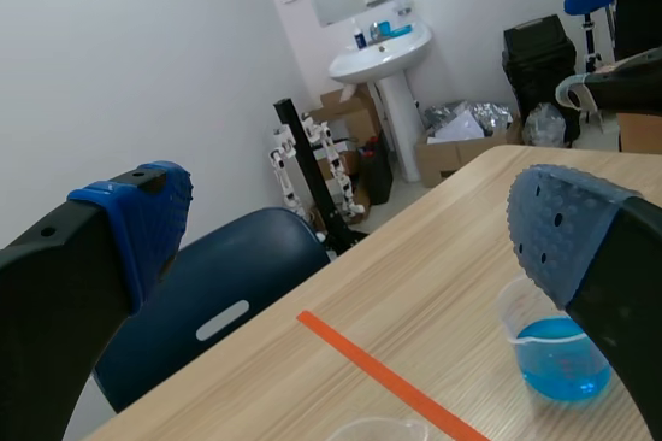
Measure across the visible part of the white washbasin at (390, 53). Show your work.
Real span ≈ 50.2 cm
Endpoints: (333, 78), (431, 37)
Span in the image = √((431 - 333)² + (78 - 37)²) = 106 px
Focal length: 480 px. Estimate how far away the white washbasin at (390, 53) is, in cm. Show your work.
Depth = focal length · real span / span in the image = 480 · 50.2 / 106 = 227.3 cm
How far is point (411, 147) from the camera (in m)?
2.551
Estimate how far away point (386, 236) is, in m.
0.779
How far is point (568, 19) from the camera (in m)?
2.194
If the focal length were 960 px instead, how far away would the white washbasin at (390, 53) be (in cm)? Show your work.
Depth = focal length · real span / span in the image = 960 · 50.2 / 106 = 454.6 cm
